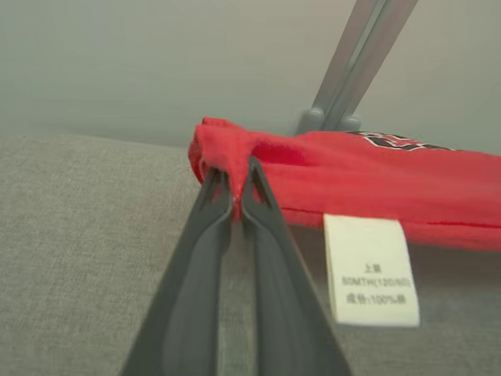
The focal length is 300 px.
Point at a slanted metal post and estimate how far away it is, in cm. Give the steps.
Pixel: (374, 29)
Edges: (347, 22), (393, 45)
Span in pixels = √((393 − 347)² + (45 − 22)²) = 51 px
Actual span ≈ 7.9 cm
Distance = focal length × actual span / span in pixels = 300 × 7.9 / 51 = 46.5 cm
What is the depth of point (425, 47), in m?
0.447
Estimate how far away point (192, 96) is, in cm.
54.0
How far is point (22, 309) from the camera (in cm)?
15.4
